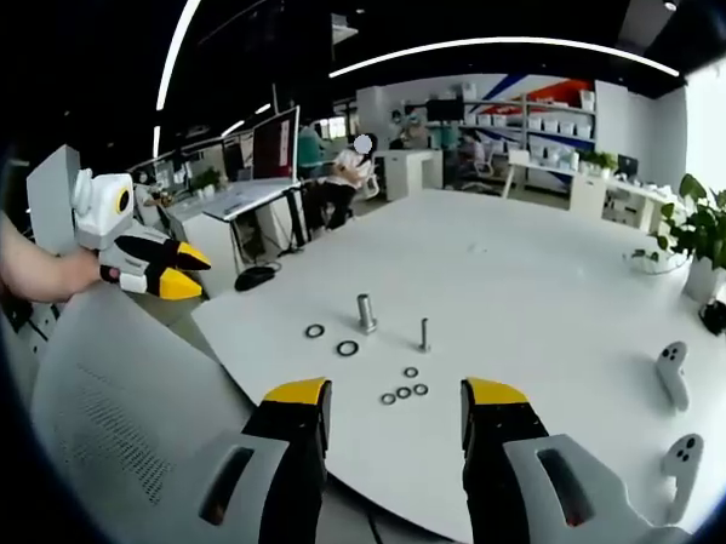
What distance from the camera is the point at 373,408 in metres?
0.280

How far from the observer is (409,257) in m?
0.607

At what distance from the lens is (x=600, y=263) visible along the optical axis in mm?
451

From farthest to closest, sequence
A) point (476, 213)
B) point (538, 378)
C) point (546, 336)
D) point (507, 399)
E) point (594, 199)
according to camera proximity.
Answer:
point (594, 199) → point (476, 213) → point (546, 336) → point (538, 378) → point (507, 399)

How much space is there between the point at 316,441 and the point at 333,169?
2.872 m

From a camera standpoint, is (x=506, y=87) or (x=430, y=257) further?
(x=506, y=87)

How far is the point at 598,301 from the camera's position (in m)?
0.348

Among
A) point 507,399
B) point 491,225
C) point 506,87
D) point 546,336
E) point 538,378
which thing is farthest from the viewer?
point 506,87

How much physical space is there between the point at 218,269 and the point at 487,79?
5.902m

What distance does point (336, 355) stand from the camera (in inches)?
14.48

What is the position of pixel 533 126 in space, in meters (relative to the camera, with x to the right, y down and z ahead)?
(3.267, -2.870, 3.592)

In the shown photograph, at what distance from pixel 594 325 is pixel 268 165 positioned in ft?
3.334

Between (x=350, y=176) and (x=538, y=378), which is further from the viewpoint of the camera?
(x=350, y=176)

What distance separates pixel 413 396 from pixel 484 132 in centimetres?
578.0

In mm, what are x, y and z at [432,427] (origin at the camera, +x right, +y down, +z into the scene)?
(74, 177, 245)

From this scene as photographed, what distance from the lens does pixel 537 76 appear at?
3.135 meters

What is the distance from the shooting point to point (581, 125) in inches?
114.77

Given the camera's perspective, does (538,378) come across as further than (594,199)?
No

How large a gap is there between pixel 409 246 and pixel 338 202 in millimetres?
2260

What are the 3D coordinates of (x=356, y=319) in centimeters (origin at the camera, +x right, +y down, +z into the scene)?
(-1.1, 8.1, 43.6)

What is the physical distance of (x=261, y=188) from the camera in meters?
0.793

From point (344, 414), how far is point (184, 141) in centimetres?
658.4

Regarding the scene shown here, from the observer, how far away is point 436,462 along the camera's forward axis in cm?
20.6
